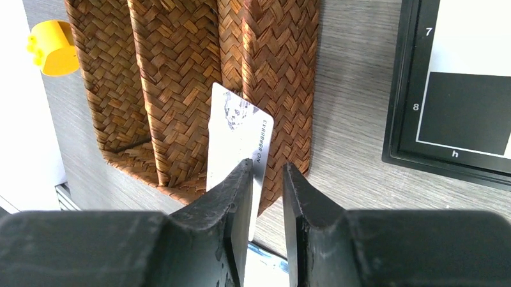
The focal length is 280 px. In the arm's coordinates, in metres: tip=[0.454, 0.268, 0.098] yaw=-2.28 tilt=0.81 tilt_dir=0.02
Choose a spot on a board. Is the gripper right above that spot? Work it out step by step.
Board: pixel (463, 127)
Going straight down, the gripper lands at: (266, 166)
Gap right in the image: about 0.084 m
Gap up in the image: about 0.026 m
Image right, in the arm's axes = (cos(yaw), sin(yaw)) = (cos(-2.28), sin(-2.28)) = (-0.651, -0.759)
Image up, in the arm's axes = (-sin(yaw), cos(yaw)) = (0.759, -0.651)
Move = gap right * image right + gap up * image up = 0.084 * (-0.651, -0.759) + 0.026 * (0.759, -0.651) = (-0.035, -0.081) m
New position = tip + move = (0.454, 0.268) + (-0.035, -0.081) = (0.419, 0.187) m
Distance to move = sqrt((-0.035)^2 + (-0.081)^2) = 0.088 m
Lined up (within 0.02 m)? 0.088 >= 0.02, so no
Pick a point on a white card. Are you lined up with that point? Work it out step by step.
White card: pixel (241, 124)
Going straight down, the gripper lands at: (266, 166)
Gap right in the image: about -0.017 m
Gap up in the image: about 0.021 m
Image right, in the arm's axes = (cos(yaw), sin(yaw)) = (cos(-2.28), sin(-2.28)) = (-0.651, -0.759)
Image up, in the arm's axes = (-sin(yaw), cos(yaw)) = (0.759, -0.651)
Move = gap right * image right + gap up * image up = -0.017 * (-0.651, -0.759) + 0.021 * (0.759, -0.651) = (0.027, -0.001) m
New position = tip + move = (0.454, 0.268) + (0.027, -0.001) = (0.481, 0.267) m
Distance to move = sqrt(0.027^2 + (-0.001)^2) = 0.027 m
Lined up (within 0.02 m)? 0.027 >= 0.02, so no
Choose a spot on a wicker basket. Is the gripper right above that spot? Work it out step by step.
Wicker basket: pixel (172, 36)
Going straight down, the gripper lands at: (266, 166)
Gap right in the image: about -0.103 m
Gap up in the image: about 0.069 m
Image right, in the arm's axes = (cos(yaw), sin(yaw)) = (cos(-2.28), sin(-2.28)) = (-0.651, -0.759)
Image up, in the arm's axes = (-sin(yaw), cos(yaw)) = (0.759, -0.651)
Move = gap right * image right + gap up * image up = -0.103 * (-0.651, -0.759) + 0.069 * (0.759, -0.651) = (0.119, 0.033) m
New position = tip + move = (0.454, 0.268) + (0.119, 0.033) = (0.573, 0.301) m
Distance to move = sqrt(0.119^2 + 0.033^2) = 0.123 m
Lined up (within 0.02 m)? 0.123 >= 0.02, so no
